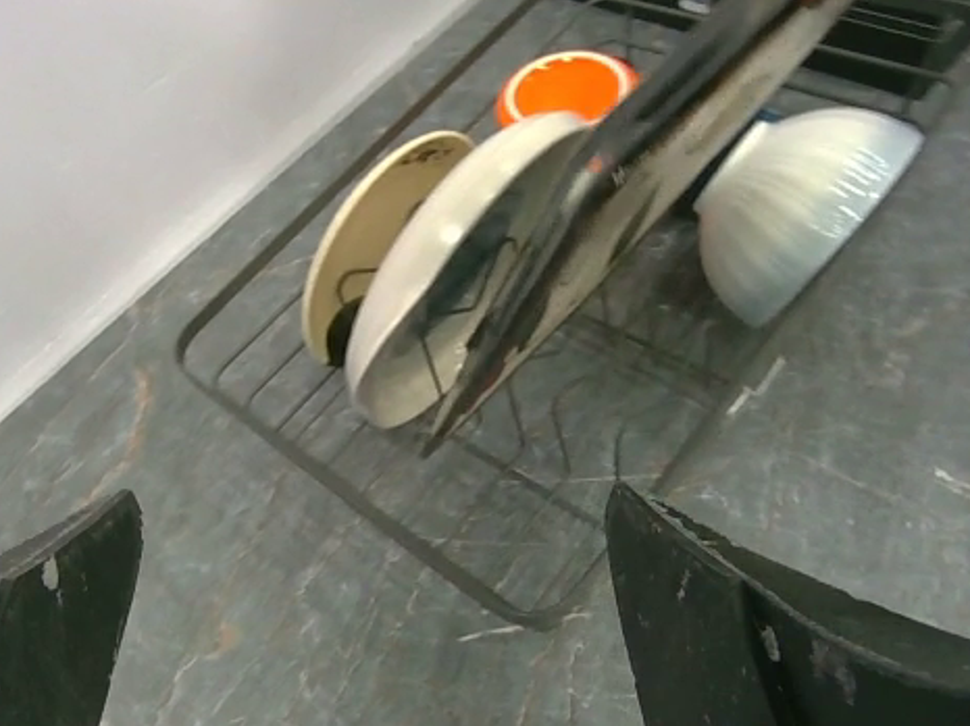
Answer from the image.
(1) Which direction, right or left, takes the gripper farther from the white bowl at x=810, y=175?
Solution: left
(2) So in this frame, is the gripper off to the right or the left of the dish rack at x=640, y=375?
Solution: left
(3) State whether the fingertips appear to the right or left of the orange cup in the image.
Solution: left
